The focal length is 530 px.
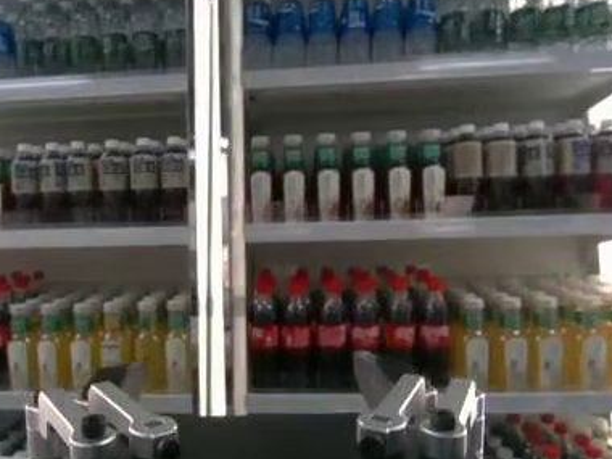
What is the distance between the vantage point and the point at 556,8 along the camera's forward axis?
1.223 meters

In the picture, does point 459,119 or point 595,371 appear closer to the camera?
point 595,371

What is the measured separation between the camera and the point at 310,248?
1.439m

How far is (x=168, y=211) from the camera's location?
1180 mm

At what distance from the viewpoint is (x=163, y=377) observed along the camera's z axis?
3.654 feet

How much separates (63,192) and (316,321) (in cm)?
64.5

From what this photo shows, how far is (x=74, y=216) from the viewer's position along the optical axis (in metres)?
1.163

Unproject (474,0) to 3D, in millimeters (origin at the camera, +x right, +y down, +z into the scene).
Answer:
(368, -508, 1247)

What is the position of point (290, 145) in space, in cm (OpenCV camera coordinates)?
(-3.8, -18.5, 118.6)

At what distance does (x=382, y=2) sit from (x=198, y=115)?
51.8cm

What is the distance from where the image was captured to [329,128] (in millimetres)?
1448

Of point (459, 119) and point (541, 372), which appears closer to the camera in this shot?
point (541, 372)

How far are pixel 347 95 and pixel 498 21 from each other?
355 millimetres

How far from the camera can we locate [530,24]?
4.045 feet

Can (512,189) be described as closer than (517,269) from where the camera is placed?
Yes

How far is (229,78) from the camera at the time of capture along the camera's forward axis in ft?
3.593

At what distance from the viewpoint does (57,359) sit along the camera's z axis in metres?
1.102

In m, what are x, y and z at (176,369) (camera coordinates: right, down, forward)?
(-0.281, 0.303, 1.104)

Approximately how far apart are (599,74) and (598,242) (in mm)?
435

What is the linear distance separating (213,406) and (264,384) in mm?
151

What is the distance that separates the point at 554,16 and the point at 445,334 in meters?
0.726
